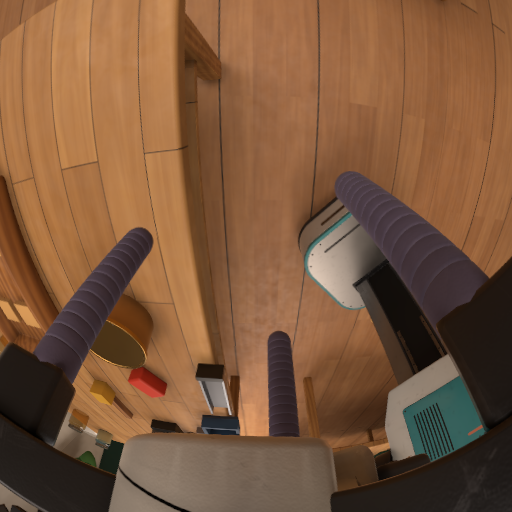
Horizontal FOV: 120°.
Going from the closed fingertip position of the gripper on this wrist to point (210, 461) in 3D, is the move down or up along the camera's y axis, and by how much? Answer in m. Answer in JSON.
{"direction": "down", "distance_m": 0.030}

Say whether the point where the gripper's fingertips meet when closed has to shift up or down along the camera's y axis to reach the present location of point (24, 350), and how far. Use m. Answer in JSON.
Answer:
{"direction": "down", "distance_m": 0.027}

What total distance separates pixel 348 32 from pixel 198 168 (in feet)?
2.976

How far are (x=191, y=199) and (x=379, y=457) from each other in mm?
679

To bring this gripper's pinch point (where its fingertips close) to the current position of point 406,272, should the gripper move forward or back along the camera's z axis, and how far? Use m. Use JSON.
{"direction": "back", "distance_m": 0.089}

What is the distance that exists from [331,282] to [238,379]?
132.8cm

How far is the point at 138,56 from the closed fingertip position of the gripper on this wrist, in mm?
349

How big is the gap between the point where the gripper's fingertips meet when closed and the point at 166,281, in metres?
0.353

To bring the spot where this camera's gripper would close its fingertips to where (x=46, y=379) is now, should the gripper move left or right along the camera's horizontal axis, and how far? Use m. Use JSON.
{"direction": "left", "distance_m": 0.058}

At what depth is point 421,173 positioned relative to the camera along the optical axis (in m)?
1.013

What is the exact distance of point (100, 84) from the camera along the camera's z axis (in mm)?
256

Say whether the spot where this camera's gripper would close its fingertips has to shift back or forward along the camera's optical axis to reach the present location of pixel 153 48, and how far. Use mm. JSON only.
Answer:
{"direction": "forward", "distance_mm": 95}

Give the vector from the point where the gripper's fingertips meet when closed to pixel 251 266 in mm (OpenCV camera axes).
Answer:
(-23, 54, 1178)

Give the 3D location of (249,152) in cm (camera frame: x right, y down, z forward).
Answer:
(-2.8, -45.3, 100.6)

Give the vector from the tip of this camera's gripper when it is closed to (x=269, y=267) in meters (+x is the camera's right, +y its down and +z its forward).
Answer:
(0.074, 0.060, 1.180)

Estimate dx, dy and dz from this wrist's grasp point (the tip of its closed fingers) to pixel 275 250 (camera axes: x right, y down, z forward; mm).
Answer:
(102, -31, 1124)

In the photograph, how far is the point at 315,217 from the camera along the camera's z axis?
107.1cm

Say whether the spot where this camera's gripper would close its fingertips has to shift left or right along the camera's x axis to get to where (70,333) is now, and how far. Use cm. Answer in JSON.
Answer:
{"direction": "left", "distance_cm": 6.0}

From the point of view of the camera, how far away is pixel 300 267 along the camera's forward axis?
1.320 metres

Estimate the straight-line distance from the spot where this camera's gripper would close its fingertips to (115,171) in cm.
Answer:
32.7
